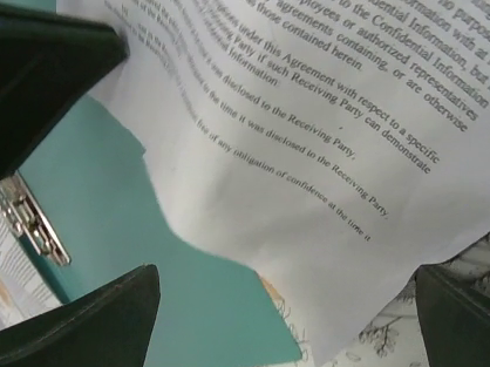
To put the paper at <344, 101> where the teal cover at <218, 324> is, should it go right or left in the photo? Answer: left
Taking the metal clip at <21, 210> as the reference point, is the paper at <344, 101> to the right or to the left in the picture? Answer: right
Depth from the camera, the paper at <344, 101> as reference: is the metal clip at <21, 210> farther or closer? Answer: farther
compared to the teal cover at <218, 324>, is the metal clip at <21, 210> farther from or closer to the camera? Answer: farther
In this photo, which way must the paper at <344, 101> travel vertically to reach the metal clip at <21, 210>: up or down? Answer: down
